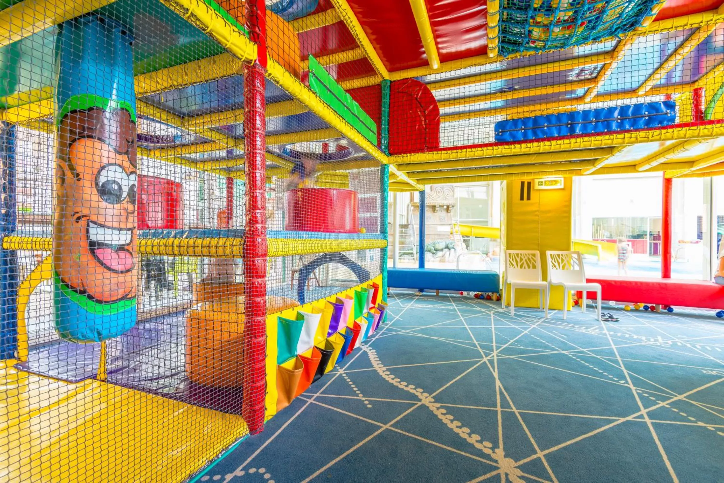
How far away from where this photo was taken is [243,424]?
1671mm

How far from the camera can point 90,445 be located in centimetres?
142

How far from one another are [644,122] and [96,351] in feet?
17.9

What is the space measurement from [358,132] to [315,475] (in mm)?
2445

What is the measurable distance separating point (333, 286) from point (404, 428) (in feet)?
7.71

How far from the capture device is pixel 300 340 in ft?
7.07

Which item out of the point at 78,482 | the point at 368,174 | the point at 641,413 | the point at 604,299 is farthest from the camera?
the point at 604,299

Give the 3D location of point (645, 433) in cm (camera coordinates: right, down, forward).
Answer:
(160, 108, 178)

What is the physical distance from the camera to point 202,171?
7.36ft

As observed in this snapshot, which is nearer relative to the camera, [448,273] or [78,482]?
[78,482]

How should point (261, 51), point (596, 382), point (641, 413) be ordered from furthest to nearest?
point (596, 382)
point (641, 413)
point (261, 51)

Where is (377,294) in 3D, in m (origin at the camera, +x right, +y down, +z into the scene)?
(0.18, 0.64, 3.82)

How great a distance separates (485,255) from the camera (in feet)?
32.4

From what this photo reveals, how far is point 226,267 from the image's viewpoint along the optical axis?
2490 millimetres

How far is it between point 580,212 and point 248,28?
13.2 meters

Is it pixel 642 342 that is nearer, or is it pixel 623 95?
pixel 642 342

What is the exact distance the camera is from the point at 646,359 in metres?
2.91

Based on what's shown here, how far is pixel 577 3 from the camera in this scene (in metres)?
2.01

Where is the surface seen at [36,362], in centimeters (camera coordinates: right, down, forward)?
(-284, 106, 275)

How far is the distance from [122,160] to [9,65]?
1.52 metres

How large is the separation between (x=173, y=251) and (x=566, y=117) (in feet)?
11.5

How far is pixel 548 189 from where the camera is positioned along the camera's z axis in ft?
16.6

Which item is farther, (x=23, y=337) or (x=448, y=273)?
(x=448, y=273)
